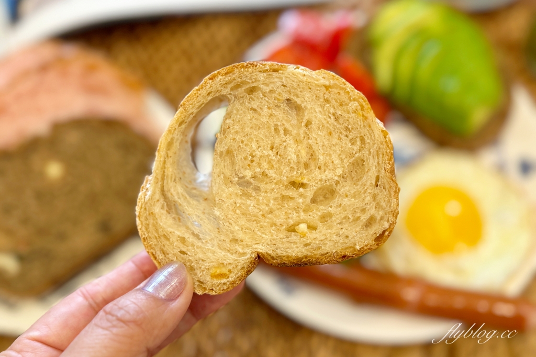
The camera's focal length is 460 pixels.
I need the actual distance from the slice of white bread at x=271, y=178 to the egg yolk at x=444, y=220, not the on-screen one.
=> 0.142 m.
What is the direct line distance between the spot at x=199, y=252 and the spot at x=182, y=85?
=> 0.156 m.
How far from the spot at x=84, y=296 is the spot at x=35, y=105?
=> 0.109 m.
